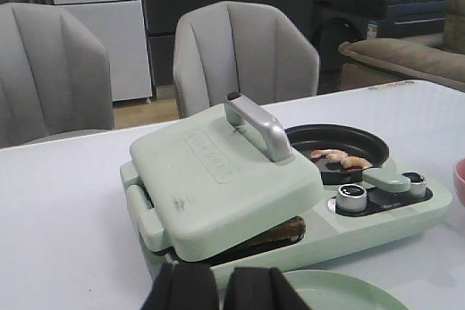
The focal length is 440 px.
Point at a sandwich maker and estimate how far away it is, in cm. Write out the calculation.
Pixel: (227, 192)
Edges: (263, 109), (307, 264)
Apparent size = √((307 - 263)² + (264 - 109)²) = 161 px
True size ≈ 17.4 cm
Depth = focal length × true size / apparent size = 440 × 17.4 / 161 = 47.6 cm
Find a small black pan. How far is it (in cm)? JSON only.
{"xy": [307, 138], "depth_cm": 67.5}
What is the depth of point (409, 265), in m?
0.506
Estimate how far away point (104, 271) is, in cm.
51.4
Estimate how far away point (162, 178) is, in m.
0.492
